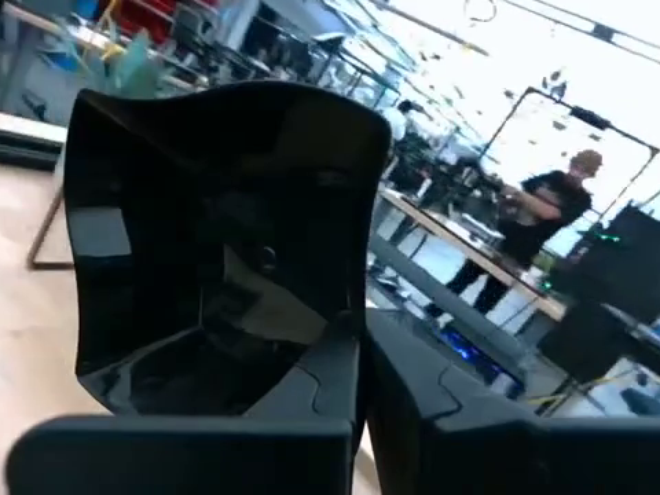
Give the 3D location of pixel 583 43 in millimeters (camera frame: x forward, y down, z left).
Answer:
(3348, -1510, -1870)

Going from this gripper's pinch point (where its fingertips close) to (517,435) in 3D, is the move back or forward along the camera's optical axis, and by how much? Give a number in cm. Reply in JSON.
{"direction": "back", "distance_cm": 7.1}

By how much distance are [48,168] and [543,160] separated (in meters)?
3.316

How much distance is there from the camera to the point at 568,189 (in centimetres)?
313.5

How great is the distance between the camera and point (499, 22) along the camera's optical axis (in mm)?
3725

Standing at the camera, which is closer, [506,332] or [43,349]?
[43,349]

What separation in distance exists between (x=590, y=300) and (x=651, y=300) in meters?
0.277

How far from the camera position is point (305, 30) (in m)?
4.577

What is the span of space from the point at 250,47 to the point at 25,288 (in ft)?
16.126

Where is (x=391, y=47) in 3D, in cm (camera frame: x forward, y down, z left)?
(424.3, -190.1, -57.6)

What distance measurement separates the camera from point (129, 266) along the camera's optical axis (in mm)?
157

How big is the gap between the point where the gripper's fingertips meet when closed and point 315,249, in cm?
2.6

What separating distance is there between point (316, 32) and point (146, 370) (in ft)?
16.127

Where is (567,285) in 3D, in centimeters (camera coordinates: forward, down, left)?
(268.6, 22.4, -140.4)

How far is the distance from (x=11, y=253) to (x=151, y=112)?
41.5 cm

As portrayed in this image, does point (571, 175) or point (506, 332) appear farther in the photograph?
point (571, 175)

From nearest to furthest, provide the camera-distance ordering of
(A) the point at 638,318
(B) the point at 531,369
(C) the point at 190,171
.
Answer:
(C) the point at 190,171 < (A) the point at 638,318 < (B) the point at 531,369

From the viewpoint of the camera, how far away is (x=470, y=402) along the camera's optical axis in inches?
2.46

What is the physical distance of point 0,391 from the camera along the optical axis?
1.047ft

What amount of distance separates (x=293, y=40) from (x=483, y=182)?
2.577 meters

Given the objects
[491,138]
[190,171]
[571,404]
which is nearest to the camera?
[190,171]

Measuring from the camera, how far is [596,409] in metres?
3.025

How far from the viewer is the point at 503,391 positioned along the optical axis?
231.4 cm

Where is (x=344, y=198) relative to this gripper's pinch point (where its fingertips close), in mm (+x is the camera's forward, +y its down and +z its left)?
(8, -32, 2)

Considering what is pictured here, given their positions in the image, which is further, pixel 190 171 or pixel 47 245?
pixel 47 245

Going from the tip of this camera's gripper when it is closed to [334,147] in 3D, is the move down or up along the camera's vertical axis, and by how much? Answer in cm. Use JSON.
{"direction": "up", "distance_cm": 4.5}

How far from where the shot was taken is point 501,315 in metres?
2.673
